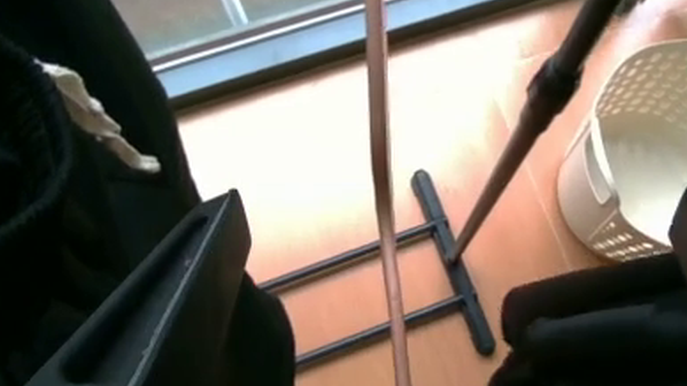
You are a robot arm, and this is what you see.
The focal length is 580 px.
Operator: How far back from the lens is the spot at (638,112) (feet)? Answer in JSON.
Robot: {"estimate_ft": 3.8}
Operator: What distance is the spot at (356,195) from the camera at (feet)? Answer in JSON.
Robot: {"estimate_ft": 4.0}
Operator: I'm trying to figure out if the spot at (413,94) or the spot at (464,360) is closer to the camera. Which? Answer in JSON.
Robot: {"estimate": "spot at (464,360)"}
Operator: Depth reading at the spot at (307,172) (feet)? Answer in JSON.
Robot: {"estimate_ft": 4.1}
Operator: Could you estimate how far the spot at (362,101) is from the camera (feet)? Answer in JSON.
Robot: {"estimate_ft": 4.3}
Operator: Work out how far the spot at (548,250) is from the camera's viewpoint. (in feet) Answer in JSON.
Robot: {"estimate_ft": 3.8}
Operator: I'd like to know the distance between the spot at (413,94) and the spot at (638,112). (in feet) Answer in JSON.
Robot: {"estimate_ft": 1.6}
